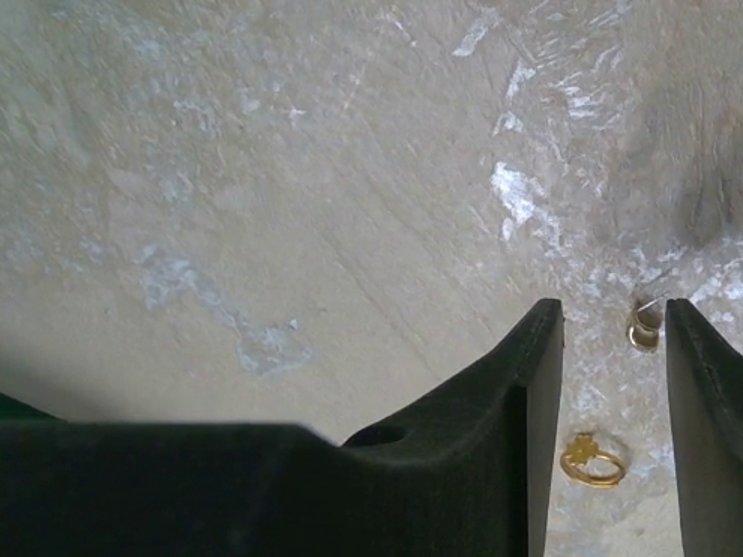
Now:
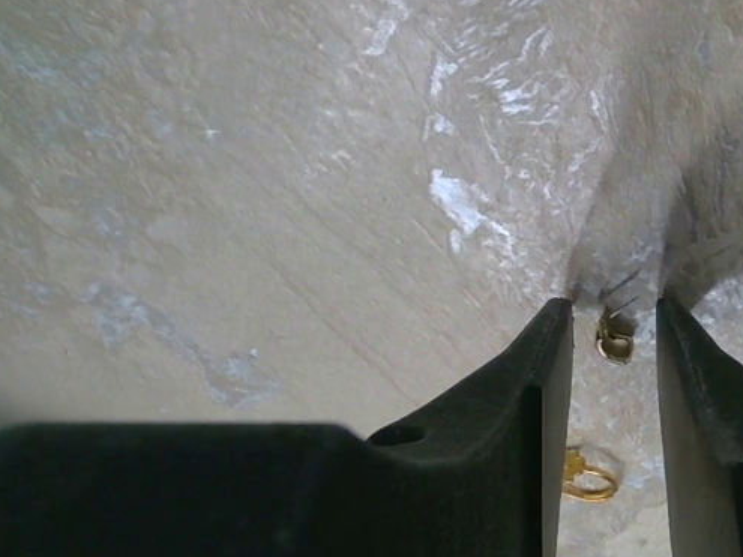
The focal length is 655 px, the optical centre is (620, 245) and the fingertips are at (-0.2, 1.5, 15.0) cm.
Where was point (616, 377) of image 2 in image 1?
[637, 367]
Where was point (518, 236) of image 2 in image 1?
[566, 229]
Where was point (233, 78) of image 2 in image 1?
[326, 66]
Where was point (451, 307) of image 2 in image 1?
[492, 290]
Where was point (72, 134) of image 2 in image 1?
[162, 104]
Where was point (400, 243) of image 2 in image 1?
[454, 228]
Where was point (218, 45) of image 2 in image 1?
[318, 35]
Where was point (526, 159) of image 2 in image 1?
[584, 160]
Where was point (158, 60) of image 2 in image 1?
[259, 44]
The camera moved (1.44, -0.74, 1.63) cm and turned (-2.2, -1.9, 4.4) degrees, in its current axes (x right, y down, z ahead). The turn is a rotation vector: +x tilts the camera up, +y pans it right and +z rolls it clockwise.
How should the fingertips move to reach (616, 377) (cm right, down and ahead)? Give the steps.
Match in image 1: (637, 367)
Lens distortion: small
With the camera's turn undone = (637, 367) rotated by (2.2, 1.9, -4.4) degrees = (667, 339)
Disparity in x = 667 - 616 = 51 px
Pixels from centre = 667 - 620 = 47 px
Depth = (focal length * move right - pixels from centre * move ahead) / disparity = (655 * 1.44 - 47 * 1.63) / 51 = (943.2 - 76.61) / 51 = 866.59 / 51 = 17.0 cm
Right of the camera = (x - centre x) * depth / focal length = (616 - 620) * 17.0 / 655 = -0.1 cm
Down from the camera = (y - centre y) * depth / focal length = (377 - 245) * 17.0 / 655 = 3.4 cm
From the fingertips = (right, down, depth) - fingertips = (-0.1, 3.4, 17.0) - (-0.2, 1.5, 15.0) = (0.1, 1.9, 2.0) cm
If I closed now, would that point be between the fingertips? no
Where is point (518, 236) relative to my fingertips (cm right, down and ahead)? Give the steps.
Match in image 1: (566, 229)
Lens distortion: small
With the camera's turn undone = (566, 229) rotated by (2.2, 1.9, -4.4) degrees = (586, 207)
Disparity in x = 586 - 518 = 68 px
Pixels from centre = 586 - 620 = -34 px
Depth = (focal length * move right - pixels from centre * move ahead) / disparity = (655 * 1.44 - (-34) * 1.63) / 68 = (943.2 - (-55.42)) / 68 = 998.62 / 68 = 14.7 cm
Right of the camera = (x - centre x) * depth / focal length = (518 - 620) * 14.7 / 655 = -2.3 cm
Down from the camera = (y - centre y) * depth / focal length = (236 - 245) * 14.7 / 655 = -0.2 cm
From the fingertips = (right, down, depth) - fingertips = (-2.3, -0.2, 14.7) - (-0.2, 1.5, 15.0) = (-2.1, -1.7, -0.3) cm
If I closed now, would that point be between the fingertips? maybe
